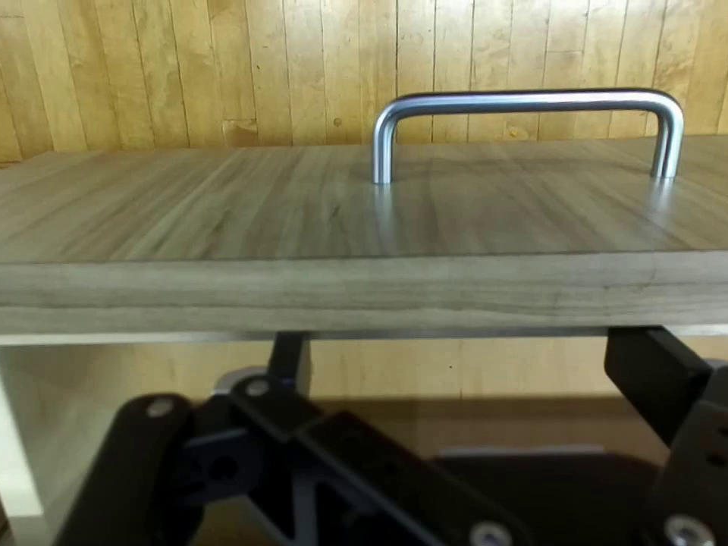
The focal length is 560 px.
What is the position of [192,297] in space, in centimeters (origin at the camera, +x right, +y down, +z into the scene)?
(-4.4, 0.6, 14.4)

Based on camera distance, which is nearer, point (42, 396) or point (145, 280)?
point (145, 280)

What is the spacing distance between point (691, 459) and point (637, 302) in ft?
0.198

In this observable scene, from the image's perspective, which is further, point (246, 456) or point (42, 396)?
point (42, 396)

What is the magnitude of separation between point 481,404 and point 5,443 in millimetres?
213

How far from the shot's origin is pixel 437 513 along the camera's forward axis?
0.244ft

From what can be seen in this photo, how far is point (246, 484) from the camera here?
11.6cm

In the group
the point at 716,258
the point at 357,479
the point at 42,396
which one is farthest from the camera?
the point at 42,396

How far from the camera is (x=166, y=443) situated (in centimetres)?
9.8

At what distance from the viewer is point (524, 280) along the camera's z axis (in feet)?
0.459

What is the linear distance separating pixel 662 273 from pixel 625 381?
0.106 ft

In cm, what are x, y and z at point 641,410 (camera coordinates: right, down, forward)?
(7.1, 3.5, 14.3)

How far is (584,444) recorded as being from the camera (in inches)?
10.94

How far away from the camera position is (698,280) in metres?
0.139

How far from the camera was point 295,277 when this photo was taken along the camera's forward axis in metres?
0.141

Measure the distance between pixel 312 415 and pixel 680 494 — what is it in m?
0.058

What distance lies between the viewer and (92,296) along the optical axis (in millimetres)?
144

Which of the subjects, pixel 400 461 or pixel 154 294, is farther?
pixel 154 294

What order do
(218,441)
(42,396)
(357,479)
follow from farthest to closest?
(42,396)
(218,441)
(357,479)

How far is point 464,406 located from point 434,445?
31 millimetres

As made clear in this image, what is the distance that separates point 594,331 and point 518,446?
0.472 ft

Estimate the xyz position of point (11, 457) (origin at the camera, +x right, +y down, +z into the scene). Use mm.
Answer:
(-117, 61, 182)

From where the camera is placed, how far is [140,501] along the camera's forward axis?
8.4 cm
